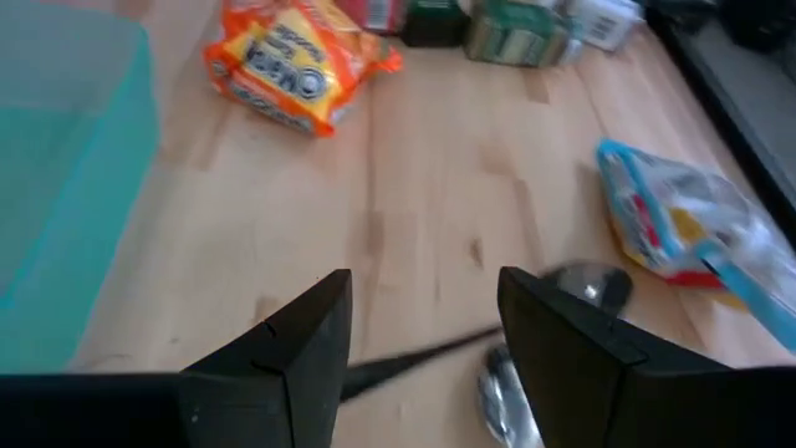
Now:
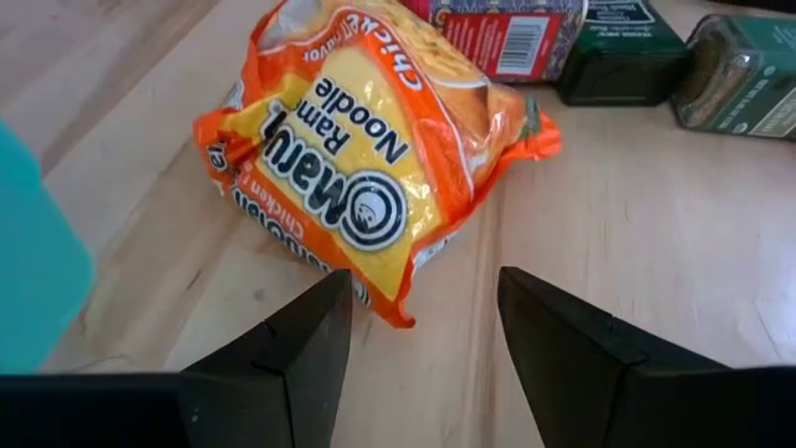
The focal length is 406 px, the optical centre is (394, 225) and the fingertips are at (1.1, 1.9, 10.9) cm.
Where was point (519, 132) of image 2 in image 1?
[377, 55]
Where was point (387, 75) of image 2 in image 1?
[311, 22]
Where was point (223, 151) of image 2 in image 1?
[221, 64]
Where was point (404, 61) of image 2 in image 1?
[318, 16]
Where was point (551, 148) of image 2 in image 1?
[397, 66]
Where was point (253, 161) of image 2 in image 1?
[241, 68]
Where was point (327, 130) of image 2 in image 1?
[285, 48]
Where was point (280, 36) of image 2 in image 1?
[244, 2]
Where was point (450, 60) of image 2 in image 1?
[339, 16]
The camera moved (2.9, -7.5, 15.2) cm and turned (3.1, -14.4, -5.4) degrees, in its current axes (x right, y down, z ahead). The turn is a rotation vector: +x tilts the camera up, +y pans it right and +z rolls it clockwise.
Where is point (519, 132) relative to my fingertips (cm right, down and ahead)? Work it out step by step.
Same point in image 1: (377, 55)
Lens distortion: small
Corrected for the turn = (377, 55) rotated by (-3.1, 14.4, 5.4) degrees = (495, 80)
Parallax in y = 80 − 132 = -52 px
Pixels from centre = 80 − 225 = -145 px
Depth = (focal length × move down − pixels from centre × move ahead) ÷ parallax = (406 × (-7.5) − (-145) × 15.2) ÷ (-52) = (-3045 − (-2204)) ÷ (-52) = -841 ÷ (-52) = 16.2 cm
Right of the camera = (x − centre x) × depth ÷ focal length = (519 − 394) × 16.2 ÷ 406 = 5.0 cm
Down from the camera = (y − centre y) × depth ÷ focal length = (132 − 225) × 16.2 ÷ 406 = -3.7 cm
Offset = (right, down, depth) − fingertips = (5.0, -3.7, 16.2) − (1.1, 1.9, 10.9) = (3.9, -5.6, 5.3) cm
Would the fingertips close on that exact spot? no
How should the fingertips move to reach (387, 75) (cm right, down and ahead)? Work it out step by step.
Same point in image 1: (311, 22)
Lens distortion: small
Corrected for the turn = (311, 22) rotated by (-3.1, 14.4, 5.4) degrees = (432, 49)
Parallax in x = 432 − 387 = 45 px
Pixels from centre = 432 − 394 = 38 px
Depth = (focal length × move right − pixels from centre × move ahead) ÷ parallax = (406 × 2.9 − 38 × 15.2) ÷ 45 = (1177.4 − 577.6) ÷ 45 = 599.8 ÷ 45 = 13.3 cm
Right of the camera = (x − centre x) × depth ÷ focal length = (387 − 394) × 13.3 ÷ 406 = -0.2 cm
Down from the camera = (y − centre y) × depth ÷ focal length = (75 − 225) × 13.3 ÷ 406 = -4.9 cm
Offset = (right, down, depth) − fingertips = (-0.2, -4.9, 13.3) − (1.1, 1.9, 10.9) = (-1.3, -6.8, 2.4) cm
Would the fingertips close on that exact spot? no
